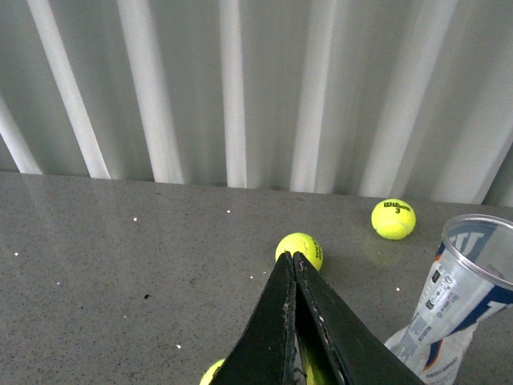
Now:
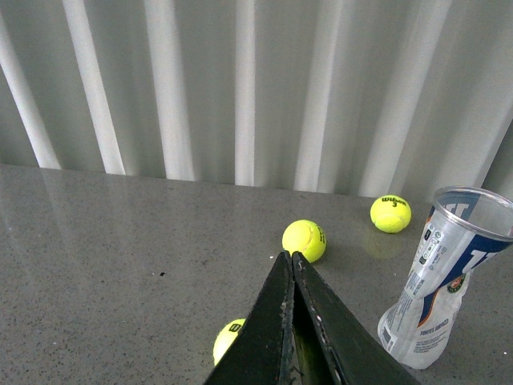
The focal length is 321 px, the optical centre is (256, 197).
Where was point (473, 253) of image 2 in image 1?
[490, 304]
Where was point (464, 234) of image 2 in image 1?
[480, 284]
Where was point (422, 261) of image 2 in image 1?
[429, 306]
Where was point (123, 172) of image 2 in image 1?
[108, 176]
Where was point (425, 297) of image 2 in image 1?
[432, 344]
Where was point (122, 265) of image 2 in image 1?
[103, 288]
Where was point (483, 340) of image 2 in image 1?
[494, 368]
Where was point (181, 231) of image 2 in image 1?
[168, 244]
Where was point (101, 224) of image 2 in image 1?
[83, 239]
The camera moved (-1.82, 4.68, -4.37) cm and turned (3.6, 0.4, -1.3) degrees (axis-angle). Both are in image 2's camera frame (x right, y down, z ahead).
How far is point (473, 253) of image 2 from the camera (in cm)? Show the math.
Same point in image 1: (490, 304)
Lens distortion: small
Without the rotation = (490, 304) rotated by (-3.6, -0.4, 1.3) degrees = (489, 332)
Shift in y = 332 - 253 = 79 px
Pixels from centre = 332 - 197 = 135 px
Depth = (focal length * move down - pixels from centre * move ahead) / shift = (321 * 4.68 - 135 * (-4.37)) / 79 = (1502.28 - (-589.95)) / 79 = 2092.23 / 79 = 26.5 cm
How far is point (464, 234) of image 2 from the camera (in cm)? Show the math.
Same point in image 1: (480, 284)
Lens distortion: small
Without the rotation = (480, 284) rotated by (-3.6, -0.4, 1.3) degrees = (479, 311)
Shift in y = 311 - 234 = 77 px
Pixels from centre = 311 - 197 = 114 px
Depth = (focal length * move down - pixels from centre * move ahead) / shift = (321 * 4.68 - 114 * (-4.37)) / 77 = (1502.28 - (-498.18)) / 77 = 2000.46 / 77 = 26.0 cm
